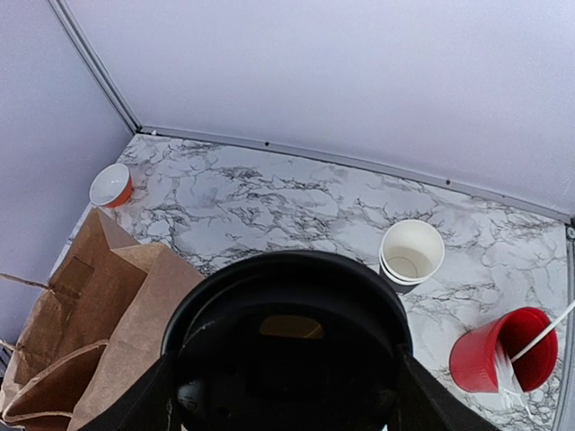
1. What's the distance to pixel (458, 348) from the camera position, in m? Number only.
0.386
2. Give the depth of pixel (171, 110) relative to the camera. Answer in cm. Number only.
74.7
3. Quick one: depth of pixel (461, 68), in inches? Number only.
14.8
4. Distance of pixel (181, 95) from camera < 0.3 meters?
no
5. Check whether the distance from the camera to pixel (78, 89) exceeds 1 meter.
no
